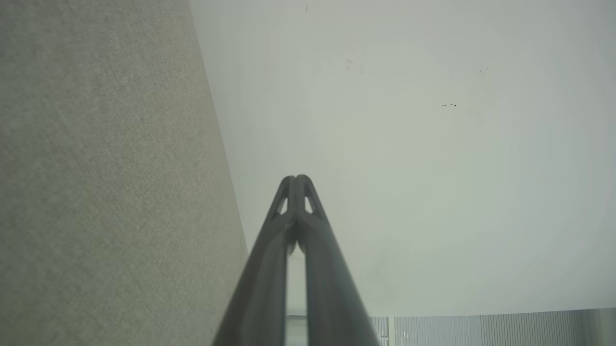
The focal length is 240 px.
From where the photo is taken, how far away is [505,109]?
0.562m

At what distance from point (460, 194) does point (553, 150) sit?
25.4cm

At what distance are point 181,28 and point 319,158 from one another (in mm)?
450

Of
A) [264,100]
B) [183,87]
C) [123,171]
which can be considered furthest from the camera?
[264,100]

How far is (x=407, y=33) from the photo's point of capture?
0.473 metres

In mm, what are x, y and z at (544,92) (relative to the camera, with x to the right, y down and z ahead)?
(559, -173, 529)

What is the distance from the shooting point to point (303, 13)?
45.9cm

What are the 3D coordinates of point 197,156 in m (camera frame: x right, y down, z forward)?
(-0.127, -0.011, 0.274)

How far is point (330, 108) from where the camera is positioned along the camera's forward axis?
567 millimetres

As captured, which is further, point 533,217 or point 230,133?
point 533,217

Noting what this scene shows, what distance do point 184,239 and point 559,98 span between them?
0.818 m

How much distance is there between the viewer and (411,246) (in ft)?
2.664

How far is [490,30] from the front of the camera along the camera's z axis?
0.466m

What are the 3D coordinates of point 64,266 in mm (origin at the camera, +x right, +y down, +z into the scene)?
(-138, 57, 127)

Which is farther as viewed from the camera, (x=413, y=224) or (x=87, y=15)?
(x=413, y=224)

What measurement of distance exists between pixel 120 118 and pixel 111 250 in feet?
0.304

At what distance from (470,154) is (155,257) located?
0.727m

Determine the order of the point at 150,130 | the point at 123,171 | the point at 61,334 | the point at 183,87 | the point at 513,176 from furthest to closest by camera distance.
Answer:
the point at 513,176
the point at 183,87
the point at 150,130
the point at 123,171
the point at 61,334

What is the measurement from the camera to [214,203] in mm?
321

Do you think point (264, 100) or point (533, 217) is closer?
point (264, 100)

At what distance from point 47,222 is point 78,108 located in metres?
0.067

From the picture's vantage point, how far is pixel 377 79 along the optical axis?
52.6 cm

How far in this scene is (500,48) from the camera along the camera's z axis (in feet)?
1.595
